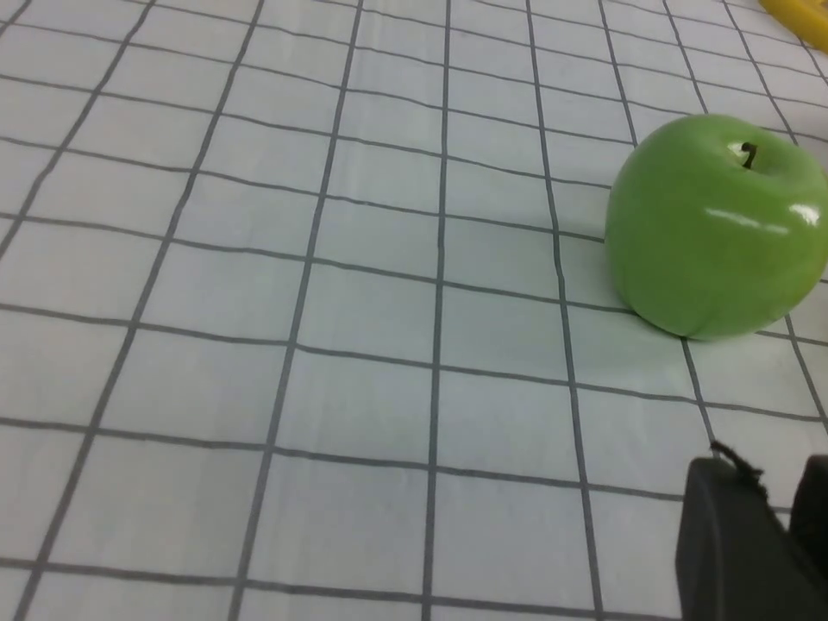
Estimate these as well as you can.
* **object width the green apple near <721, 225>:** 77 mm
* **depth to the green apple near <721, 225>:** 254 mm
